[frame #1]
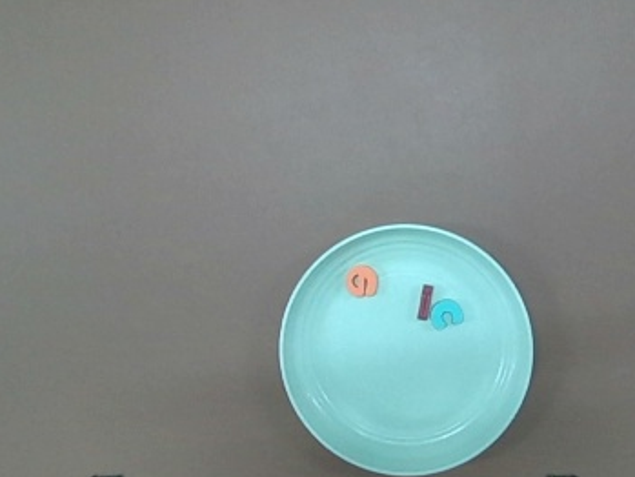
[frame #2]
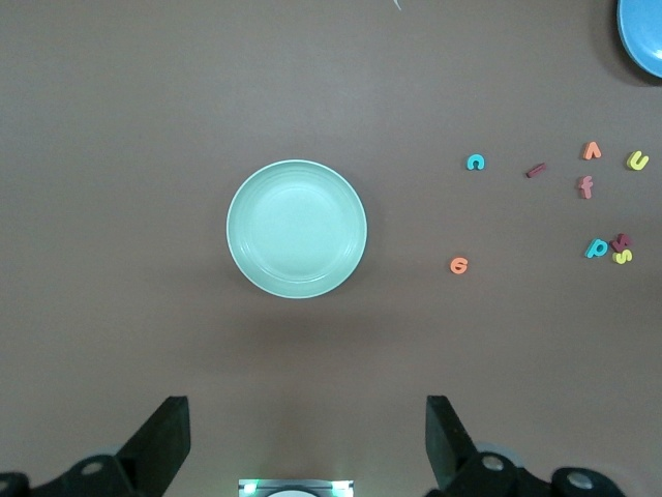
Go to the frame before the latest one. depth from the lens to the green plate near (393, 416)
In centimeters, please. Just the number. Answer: 56.6
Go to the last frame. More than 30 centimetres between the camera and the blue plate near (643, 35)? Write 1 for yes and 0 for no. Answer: 1
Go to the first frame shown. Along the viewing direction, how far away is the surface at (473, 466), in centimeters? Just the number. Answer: 56.7
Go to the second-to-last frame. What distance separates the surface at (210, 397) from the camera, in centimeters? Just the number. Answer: 59.5
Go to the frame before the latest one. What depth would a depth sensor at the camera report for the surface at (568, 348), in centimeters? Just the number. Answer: 55.1
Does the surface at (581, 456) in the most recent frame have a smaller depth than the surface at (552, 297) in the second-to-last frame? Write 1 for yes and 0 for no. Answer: 0
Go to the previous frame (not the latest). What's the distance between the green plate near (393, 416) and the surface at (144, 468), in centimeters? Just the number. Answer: 21.5
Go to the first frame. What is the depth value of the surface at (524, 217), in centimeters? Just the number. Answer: 54.9
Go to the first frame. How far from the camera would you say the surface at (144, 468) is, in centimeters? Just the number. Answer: 60.6
